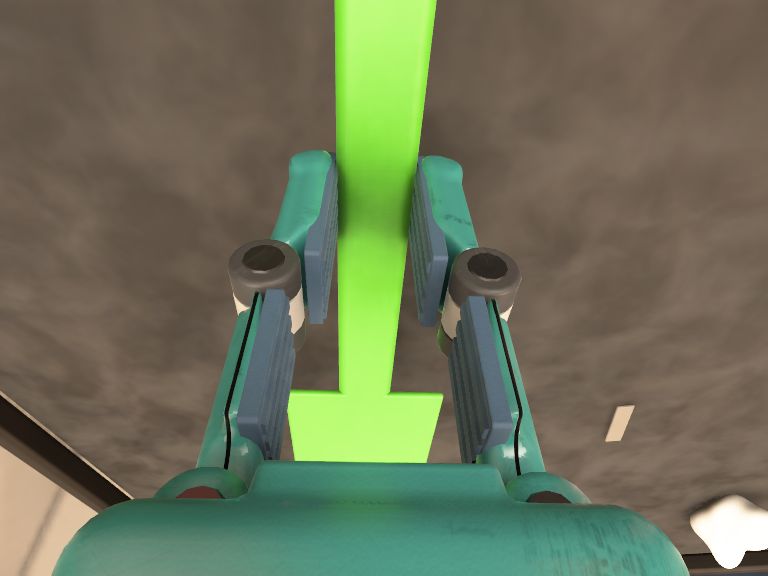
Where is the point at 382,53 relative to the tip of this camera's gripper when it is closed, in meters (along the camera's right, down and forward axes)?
(0.002, -0.034, -0.026)

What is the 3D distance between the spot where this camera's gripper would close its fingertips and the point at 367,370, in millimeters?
78

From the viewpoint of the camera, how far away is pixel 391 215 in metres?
0.140

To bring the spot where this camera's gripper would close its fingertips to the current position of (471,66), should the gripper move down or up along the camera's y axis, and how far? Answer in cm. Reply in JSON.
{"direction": "up", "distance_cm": 6.2}

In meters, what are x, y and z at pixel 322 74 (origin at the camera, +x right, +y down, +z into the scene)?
(-0.023, -0.079, 0.180)

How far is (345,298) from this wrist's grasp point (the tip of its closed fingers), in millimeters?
39

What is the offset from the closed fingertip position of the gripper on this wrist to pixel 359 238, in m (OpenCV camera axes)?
(-0.005, 0.004, 0.011)

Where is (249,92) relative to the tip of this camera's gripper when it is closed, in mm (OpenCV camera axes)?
(-48, -55, 49)

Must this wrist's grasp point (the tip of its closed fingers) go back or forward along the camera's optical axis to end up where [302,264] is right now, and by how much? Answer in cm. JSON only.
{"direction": "back", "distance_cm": 1.9}

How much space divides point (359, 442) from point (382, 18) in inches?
7.34

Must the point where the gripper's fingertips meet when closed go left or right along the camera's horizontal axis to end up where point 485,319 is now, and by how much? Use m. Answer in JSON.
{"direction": "right", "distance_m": 0.022}

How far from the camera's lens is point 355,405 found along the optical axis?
212mm

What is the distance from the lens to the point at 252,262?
0.100 metres

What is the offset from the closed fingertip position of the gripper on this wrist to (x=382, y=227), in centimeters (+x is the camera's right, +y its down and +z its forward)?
(0.2, 0.1, 0.8)

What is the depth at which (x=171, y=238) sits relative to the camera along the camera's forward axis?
23.3cm

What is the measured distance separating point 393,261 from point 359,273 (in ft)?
0.039

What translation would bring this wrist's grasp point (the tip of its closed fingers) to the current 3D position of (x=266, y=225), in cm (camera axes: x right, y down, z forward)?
(-5.3, -1.0, 9.3)

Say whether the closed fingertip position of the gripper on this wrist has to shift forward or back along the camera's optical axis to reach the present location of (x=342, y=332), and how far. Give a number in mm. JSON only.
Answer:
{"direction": "forward", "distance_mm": 43}

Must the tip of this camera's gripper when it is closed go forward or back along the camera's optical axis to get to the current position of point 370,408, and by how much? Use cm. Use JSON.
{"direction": "forward", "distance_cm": 7.8}
